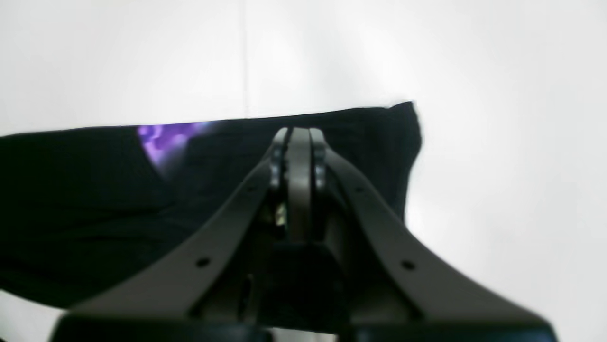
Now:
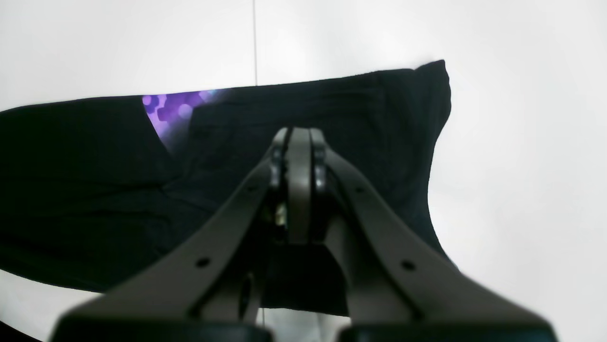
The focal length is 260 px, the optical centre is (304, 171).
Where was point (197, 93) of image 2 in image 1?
[192, 124]
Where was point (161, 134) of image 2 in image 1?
[157, 162]
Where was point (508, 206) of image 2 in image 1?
[480, 225]
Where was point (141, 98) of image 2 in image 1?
[137, 128]
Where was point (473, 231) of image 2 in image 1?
[449, 248]
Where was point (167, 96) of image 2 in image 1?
[163, 126]
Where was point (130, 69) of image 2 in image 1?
[127, 97]
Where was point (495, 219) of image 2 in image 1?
[469, 237]
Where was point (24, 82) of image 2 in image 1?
[21, 108]
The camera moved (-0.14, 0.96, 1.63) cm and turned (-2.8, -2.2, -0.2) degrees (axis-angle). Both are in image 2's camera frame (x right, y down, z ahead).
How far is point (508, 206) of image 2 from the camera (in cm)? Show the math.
In image 1: (480, 225)
Lens distortion: small
Without the rotation = (480, 225) rotated by (2.8, 2.2, 0.2) degrees = (493, 214)
Shift in x = 493 - 508 = -15 px
Pixels from centre = 493 - 304 = 189 px
Depth = (focal length × move right - pixels from centre × move ahead) / shift = (260 × (-0.14) - 189 × 1.63) / (-15) = (-36.4 - 308.07) / (-15) = -344.47 / (-15) = 23.0 cm
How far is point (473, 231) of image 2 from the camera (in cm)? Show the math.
In image 1: (449, 248)
Lens distortion: small
Without the rotation = (449, 248) rotated by (2.8, 2.2, 0.2) degrees = (460, 236)
Shift in x = 460 - 473 = -13 px
Pixels from centre = 460 - 304 = 156 px
Depth = (focal length × move right - pixels from centre × move ahead) / shift = (260 × (-0.14) - 156 × 1.63) / (-13) = (-36.4 - 254.28) / (-13) = -290.68 / (-13) = 22.4 cm
